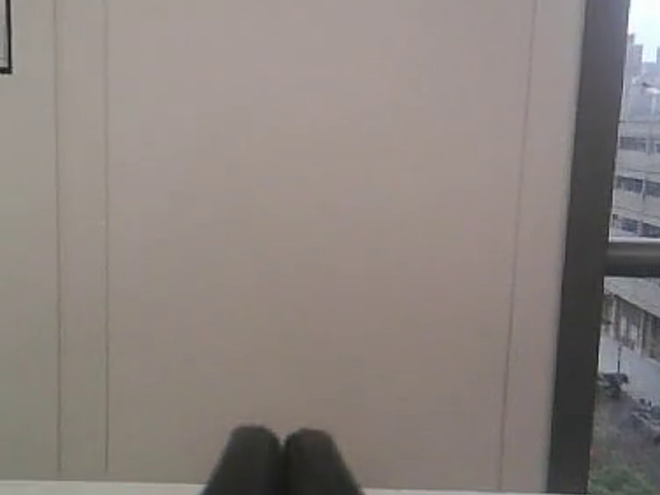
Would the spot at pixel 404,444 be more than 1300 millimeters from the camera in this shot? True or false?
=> false
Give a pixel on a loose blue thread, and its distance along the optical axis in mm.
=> I can't tell, because I don't see any loose blue thread.
